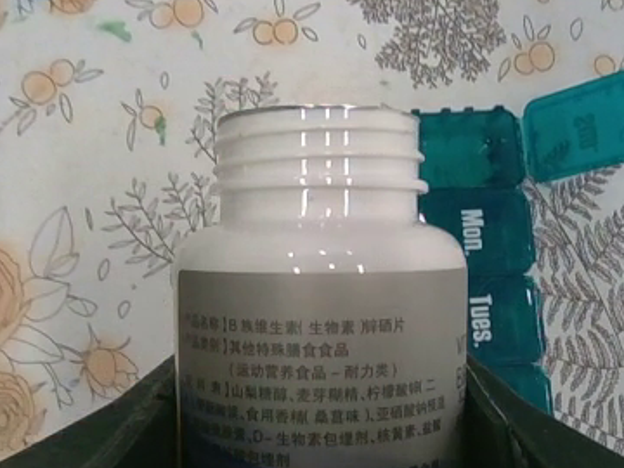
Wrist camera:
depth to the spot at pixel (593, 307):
23.7 centimeters
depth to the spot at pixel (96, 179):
24.4 centimeters
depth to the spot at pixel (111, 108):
24.9 centimeters
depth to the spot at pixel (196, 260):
10.5 centimeters
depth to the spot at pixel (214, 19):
25.6 centimeters
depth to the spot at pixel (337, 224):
10.2 centimeters
